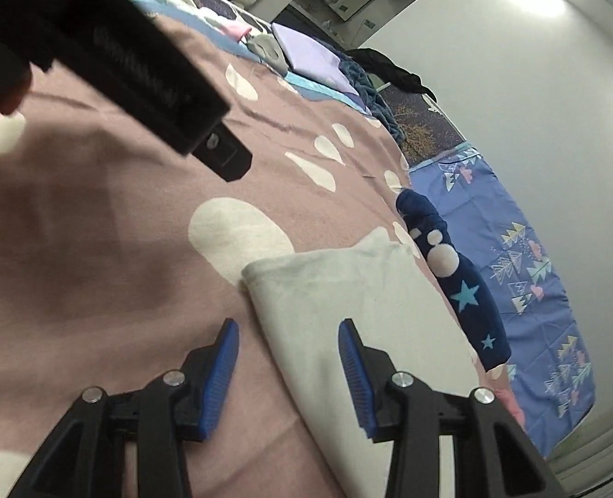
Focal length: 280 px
What's the camera's distance to point (156, 266)? In m, please. Leave out the unit.
=> 0.109
I want to know how far point (252, 295) is from the camera. In m, please. Leave out the unit.
=> 0.130
Which is nearer in depth, point (372, 128) or point (156, 338)?
=> point (156, 338)
Straight-line distance, point (372, 128) to point (253, 190)? In m, please. Leave out the unit.
=> 0.609
Identify the one closer to the camera: point (87, 205) or point (253, 190).
=> point (87, 205)
